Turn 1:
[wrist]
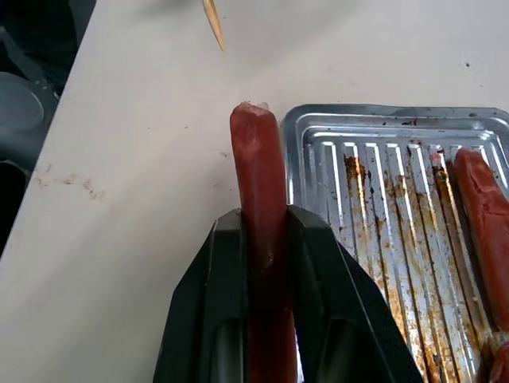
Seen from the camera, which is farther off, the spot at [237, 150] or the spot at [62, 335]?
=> the spot at [62, 335]
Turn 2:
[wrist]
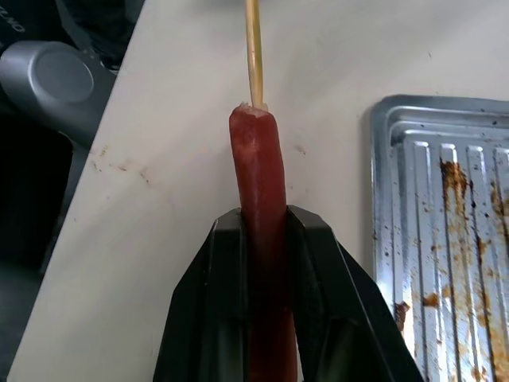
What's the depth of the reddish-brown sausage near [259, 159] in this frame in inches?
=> 3.5 inches
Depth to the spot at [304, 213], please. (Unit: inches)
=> 3.5 inches
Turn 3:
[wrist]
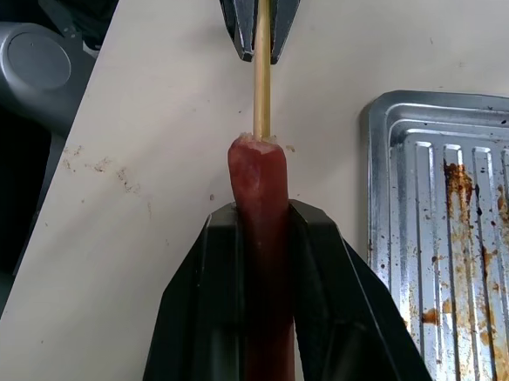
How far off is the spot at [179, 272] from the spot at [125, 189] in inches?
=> 3.8 inches
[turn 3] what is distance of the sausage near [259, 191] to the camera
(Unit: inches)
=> 3.4 inches
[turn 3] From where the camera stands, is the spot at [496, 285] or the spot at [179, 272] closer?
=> the spot at [179, 272]
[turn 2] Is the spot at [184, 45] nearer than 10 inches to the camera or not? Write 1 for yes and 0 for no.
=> 1
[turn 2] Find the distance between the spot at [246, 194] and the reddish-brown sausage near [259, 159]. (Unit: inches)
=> 0.4 inches
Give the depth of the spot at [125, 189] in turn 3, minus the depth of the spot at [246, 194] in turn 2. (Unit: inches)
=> 2.6 inches
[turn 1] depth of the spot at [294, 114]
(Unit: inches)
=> 7.2 inches
